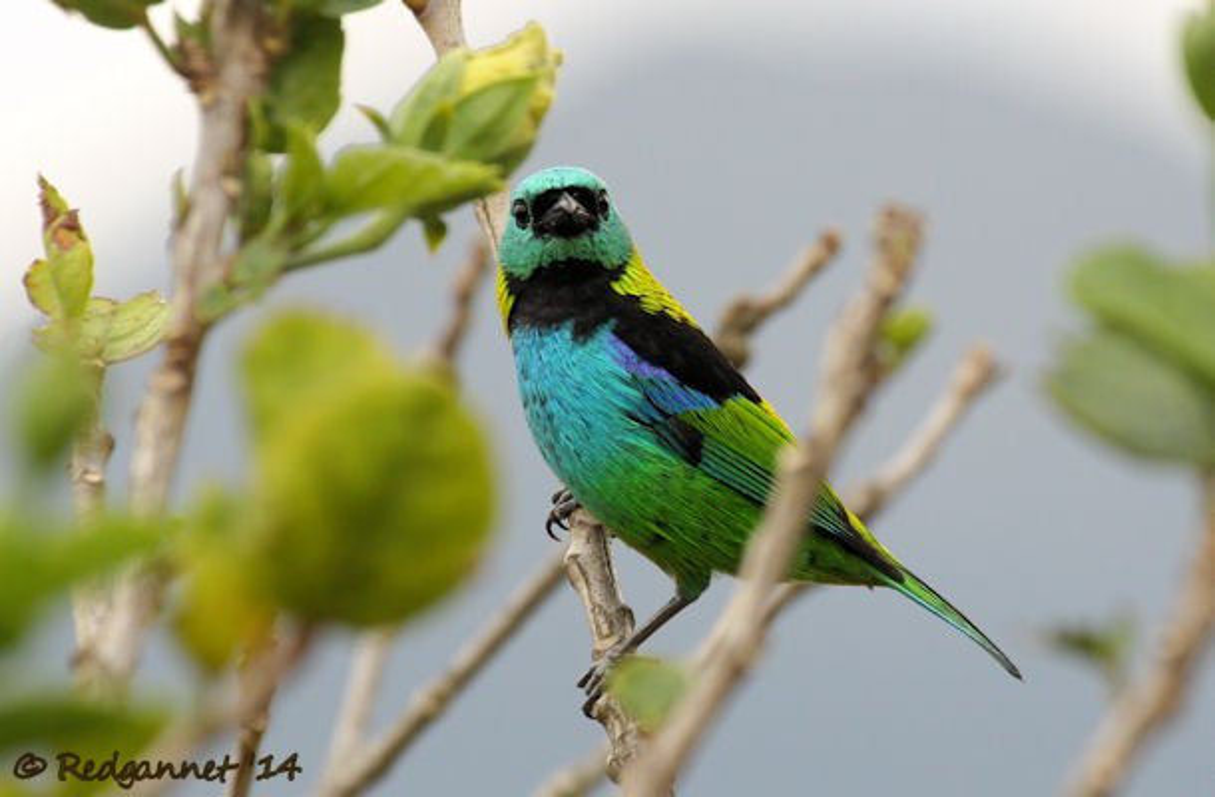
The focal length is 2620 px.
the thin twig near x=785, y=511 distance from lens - 468 mm
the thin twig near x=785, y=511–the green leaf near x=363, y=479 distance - 84 mm
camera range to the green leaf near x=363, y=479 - 425 mm
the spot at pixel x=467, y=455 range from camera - 424 mm
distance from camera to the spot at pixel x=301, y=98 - 646 mm
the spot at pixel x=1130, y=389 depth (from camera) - 471 mm
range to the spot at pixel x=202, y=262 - 551 mm
